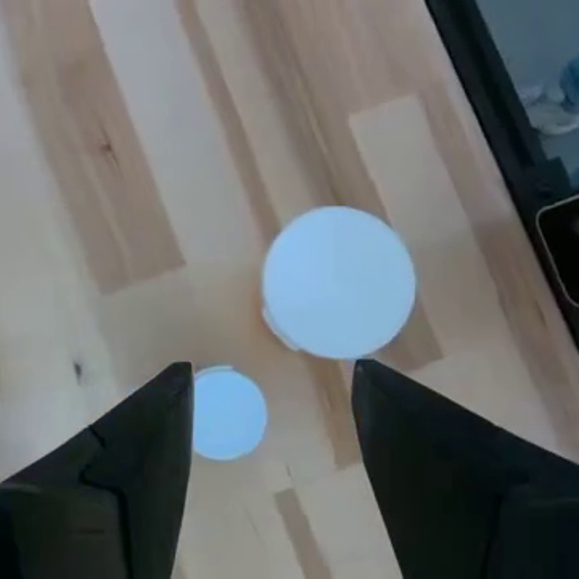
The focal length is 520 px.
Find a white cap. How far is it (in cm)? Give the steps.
Pixel: (340, 279)
Edge pixels: (262, 282), (415, 282)
Size in the image = 415 − 262 = 153 px
Physical size ≈ 4.5 cm
Depth = focal length × physical size / size in the image = 520 × 4.5 / 153 = 15.3 cm
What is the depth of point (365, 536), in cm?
20.8
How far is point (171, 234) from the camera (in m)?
0.219
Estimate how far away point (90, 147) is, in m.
0.222
